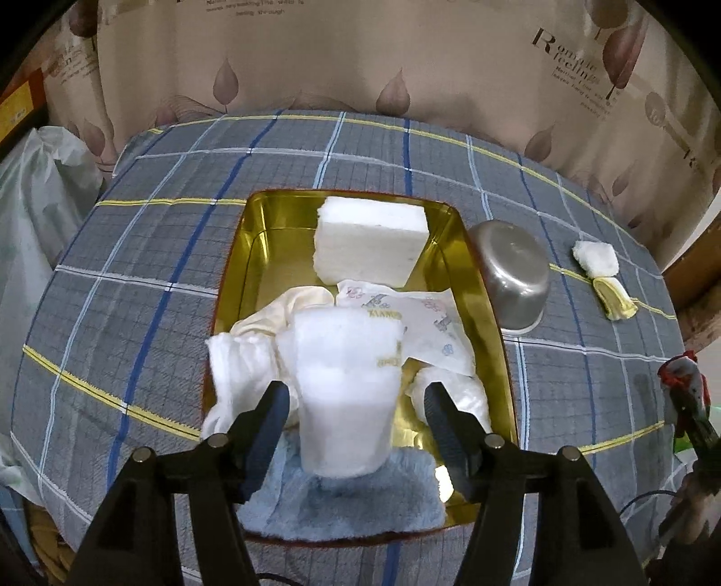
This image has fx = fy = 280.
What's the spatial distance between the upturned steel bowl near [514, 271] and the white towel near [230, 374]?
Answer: 22.2 cm
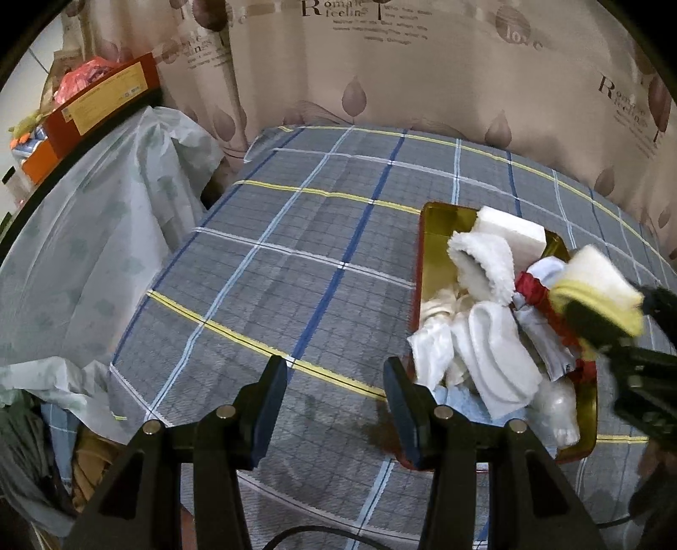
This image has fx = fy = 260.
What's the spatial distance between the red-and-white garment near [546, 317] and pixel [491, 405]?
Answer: 9.7 cm
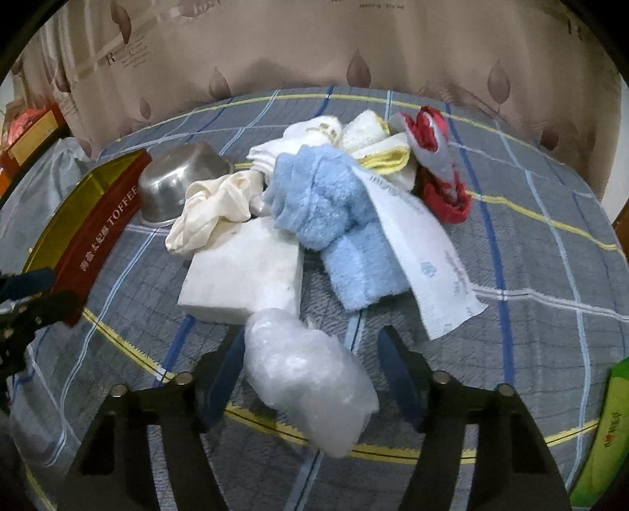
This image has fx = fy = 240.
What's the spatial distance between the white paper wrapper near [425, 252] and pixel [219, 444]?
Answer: 14.6 cm
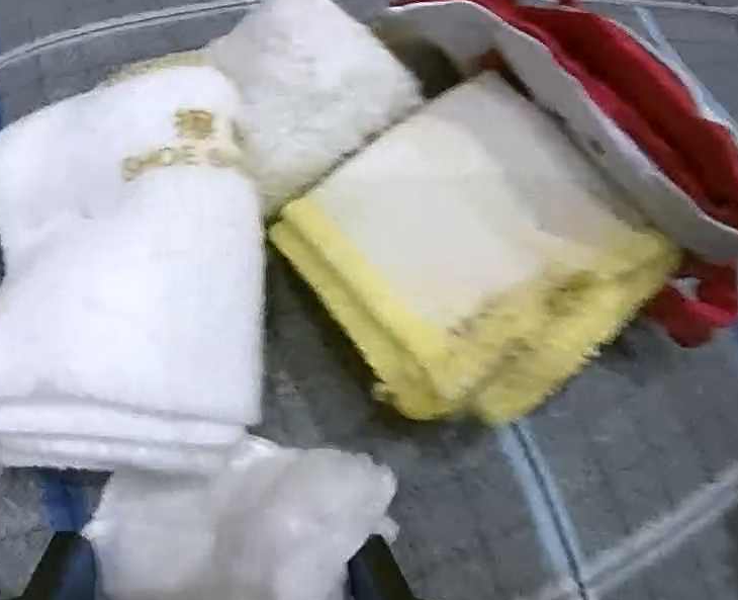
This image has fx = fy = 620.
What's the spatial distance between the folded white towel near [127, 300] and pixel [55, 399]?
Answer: 2.0 cm
